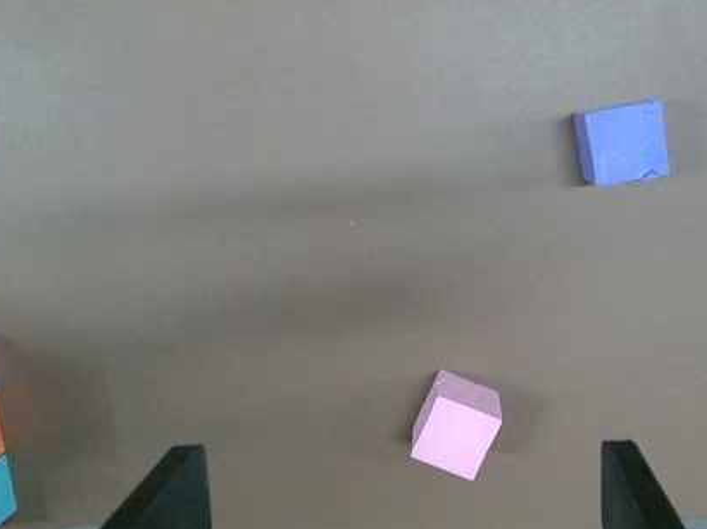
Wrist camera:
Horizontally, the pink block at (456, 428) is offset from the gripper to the right.
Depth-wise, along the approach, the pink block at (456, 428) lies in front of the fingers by 380 mm.
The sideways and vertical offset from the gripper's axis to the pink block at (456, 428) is 19 mm right and 171 mm down.
